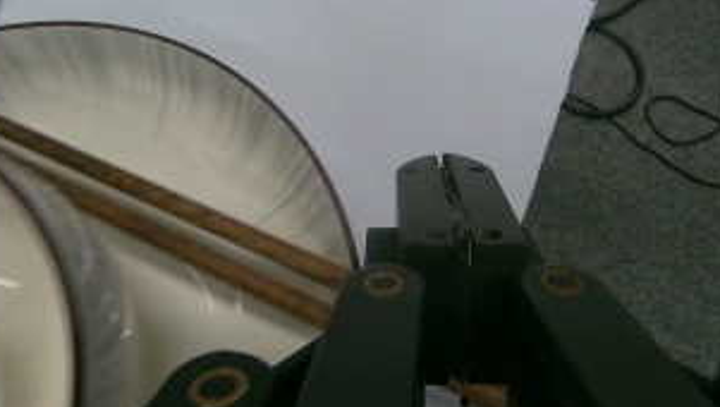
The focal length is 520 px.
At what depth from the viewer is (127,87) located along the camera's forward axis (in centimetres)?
16.4

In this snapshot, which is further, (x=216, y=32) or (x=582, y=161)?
(x=582, y=161)

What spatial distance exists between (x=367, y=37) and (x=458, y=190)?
4.35 inches

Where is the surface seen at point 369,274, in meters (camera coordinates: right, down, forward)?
(0.002, 0.010, 0.076)

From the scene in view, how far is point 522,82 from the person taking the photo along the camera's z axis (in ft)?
0.601

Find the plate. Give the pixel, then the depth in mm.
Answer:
(190, 123), 164 mm

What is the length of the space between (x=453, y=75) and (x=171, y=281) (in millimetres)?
116

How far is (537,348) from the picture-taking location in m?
0.067

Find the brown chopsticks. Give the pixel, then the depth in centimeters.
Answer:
[178, 231], 15.9 centimeters

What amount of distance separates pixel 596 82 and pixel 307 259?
85.9cm

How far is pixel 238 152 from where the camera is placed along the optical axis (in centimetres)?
16.1

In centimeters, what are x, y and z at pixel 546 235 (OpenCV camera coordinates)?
(29.8, 5.1, 81.4)

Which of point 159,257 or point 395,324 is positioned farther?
point 159,257

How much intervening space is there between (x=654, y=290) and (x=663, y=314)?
38 mm

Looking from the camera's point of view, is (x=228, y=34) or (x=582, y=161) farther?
(x=582, y=161)

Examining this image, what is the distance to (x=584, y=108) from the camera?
0.855 m

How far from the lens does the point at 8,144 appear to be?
0.165 meters

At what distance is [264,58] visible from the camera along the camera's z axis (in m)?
0.187

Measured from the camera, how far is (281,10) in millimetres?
191
